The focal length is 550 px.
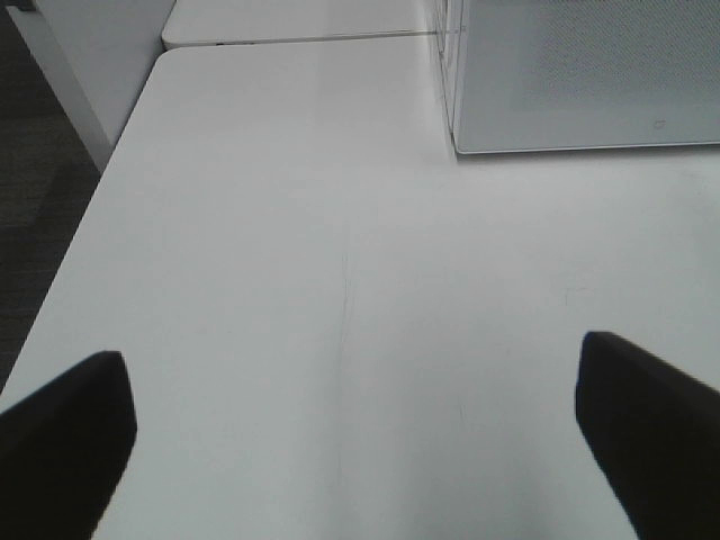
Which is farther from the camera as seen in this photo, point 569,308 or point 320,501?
point 569,308

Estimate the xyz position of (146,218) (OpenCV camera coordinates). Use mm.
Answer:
(-200, -25, 528)

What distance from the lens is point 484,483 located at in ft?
1.141

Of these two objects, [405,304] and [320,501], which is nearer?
[320,501]

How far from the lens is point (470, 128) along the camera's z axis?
0.505 m

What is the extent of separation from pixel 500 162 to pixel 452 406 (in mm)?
258

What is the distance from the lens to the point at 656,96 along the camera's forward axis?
0.481 m

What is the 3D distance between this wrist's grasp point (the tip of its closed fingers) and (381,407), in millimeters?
278

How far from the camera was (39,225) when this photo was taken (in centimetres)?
162.5

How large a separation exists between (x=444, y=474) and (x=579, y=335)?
14.5 cm

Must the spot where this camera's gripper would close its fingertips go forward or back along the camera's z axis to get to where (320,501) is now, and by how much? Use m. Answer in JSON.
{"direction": "forward", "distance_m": 0.228}

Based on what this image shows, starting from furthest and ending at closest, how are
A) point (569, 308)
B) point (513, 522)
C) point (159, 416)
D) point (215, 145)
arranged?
point (215, 145) > point (569, 308) > point (159, 416) > point (513, 522)

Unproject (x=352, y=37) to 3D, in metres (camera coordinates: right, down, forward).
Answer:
(-0.007, -0.268, 0.719)

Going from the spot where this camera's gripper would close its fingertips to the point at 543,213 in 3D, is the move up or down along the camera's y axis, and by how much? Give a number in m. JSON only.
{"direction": "up", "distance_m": 0.060}

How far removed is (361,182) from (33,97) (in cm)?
202.0

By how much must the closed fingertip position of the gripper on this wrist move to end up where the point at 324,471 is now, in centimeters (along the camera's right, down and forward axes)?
(-2.1, 11.4, 23.9)

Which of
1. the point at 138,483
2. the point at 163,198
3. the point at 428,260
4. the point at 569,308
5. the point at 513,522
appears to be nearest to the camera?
the point at 513,522

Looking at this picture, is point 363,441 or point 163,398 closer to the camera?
point 363,441

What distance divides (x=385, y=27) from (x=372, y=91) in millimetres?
145

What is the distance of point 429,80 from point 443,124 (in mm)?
83

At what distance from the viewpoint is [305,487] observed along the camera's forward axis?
1.163ft

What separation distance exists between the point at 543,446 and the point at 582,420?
0.871 feet

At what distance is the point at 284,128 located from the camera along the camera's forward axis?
604mm

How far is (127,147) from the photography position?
1.976 ft

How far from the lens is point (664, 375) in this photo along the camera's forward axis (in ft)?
0.319

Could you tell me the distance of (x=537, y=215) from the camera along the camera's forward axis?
0.492 meters

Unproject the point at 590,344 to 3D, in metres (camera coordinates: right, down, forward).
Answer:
(0.048, 0.021, 0.116)
